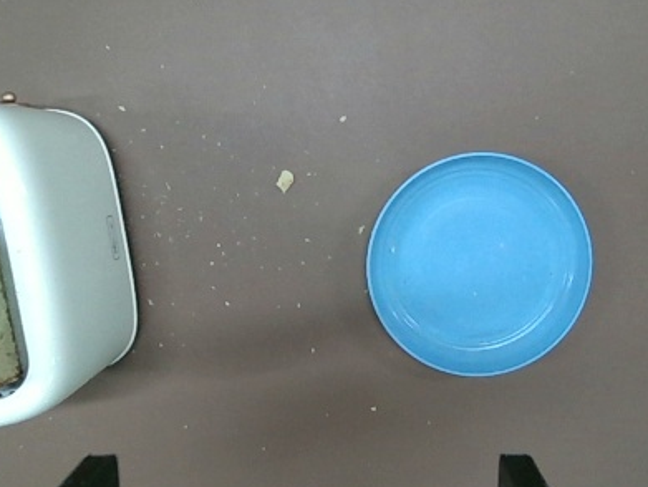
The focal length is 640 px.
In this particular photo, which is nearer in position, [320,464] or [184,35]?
[184,35]

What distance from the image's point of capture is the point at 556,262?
0.568m

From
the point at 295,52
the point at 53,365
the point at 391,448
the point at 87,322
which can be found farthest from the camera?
the point at 391,448

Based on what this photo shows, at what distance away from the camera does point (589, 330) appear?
23.03 inches

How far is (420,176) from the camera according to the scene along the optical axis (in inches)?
21.83

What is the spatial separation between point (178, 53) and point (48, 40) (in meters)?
0.114

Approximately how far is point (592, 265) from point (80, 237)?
43.7cm

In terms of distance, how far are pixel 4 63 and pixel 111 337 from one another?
0.262m

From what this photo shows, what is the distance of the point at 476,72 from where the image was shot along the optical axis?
55.9 centimetres

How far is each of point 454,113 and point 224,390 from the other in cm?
32.9

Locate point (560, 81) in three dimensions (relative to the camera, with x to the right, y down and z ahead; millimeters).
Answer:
(211, -144, 558)

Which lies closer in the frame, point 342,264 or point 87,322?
point 87,322

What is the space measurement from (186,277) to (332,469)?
226mm

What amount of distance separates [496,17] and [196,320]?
38.2 centimetres

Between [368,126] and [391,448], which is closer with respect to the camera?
[368,126]

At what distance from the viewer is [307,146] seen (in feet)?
1.876

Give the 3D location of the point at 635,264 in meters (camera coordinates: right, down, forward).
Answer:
(0.286, 0.019, 0.576)

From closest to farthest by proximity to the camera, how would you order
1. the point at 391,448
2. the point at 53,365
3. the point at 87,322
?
the point at 53,365 < the point at 87,322 < the point at 391,448

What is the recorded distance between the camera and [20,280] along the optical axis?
1.411 feet

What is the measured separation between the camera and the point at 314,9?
0.557m

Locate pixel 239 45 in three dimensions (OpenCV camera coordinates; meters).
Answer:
(-0.074, -0.174, 0.562)

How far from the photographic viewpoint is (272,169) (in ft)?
1.888

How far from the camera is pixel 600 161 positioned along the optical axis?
22.25 inches
